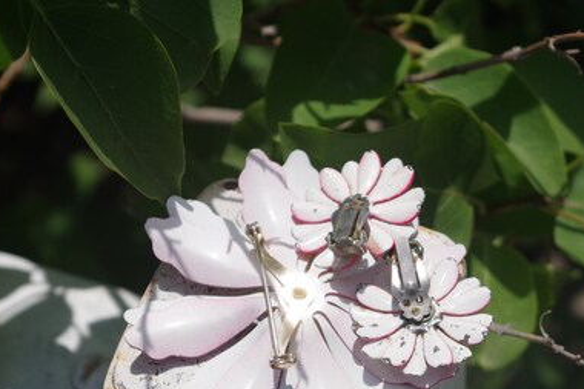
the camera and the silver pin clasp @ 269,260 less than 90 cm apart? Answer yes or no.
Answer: Yes
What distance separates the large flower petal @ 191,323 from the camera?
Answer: 38.6 cm
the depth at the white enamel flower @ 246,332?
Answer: 39.4 cm
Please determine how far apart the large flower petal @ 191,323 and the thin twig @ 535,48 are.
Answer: 10.2 cm
